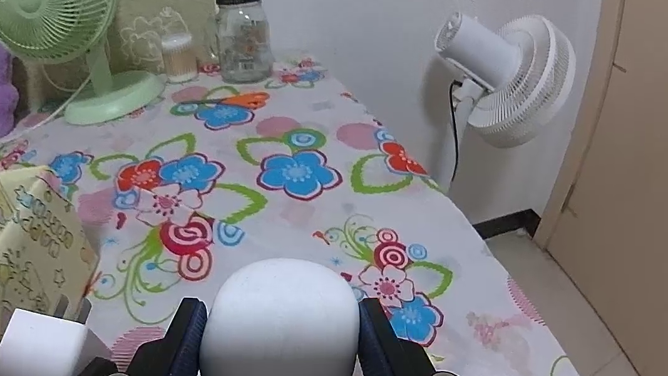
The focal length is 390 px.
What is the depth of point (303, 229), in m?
0.313
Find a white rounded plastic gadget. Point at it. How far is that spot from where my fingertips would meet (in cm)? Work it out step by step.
Where the fingertips would meet: pixel (283, 317), depth ~ 12.9 cm
White rounded plastic gadget: pixel (278, 339), depth ~ 10.3 cm
Ahead = object depth - fingertip depth = 10.3 - 12.9 = -2.6 cm
Right of the fingertips ~ -0.1 cm
Down from the fingertips ~ -0.1 cm
Straight-line distance = sqrt(ahead**2 + right**2 + down**2) = sqrt((-2.6)**2 + (-0.1)**2 + (-0.1)**2) = 2.6 cm
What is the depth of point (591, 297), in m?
0.966
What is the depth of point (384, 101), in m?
0.806
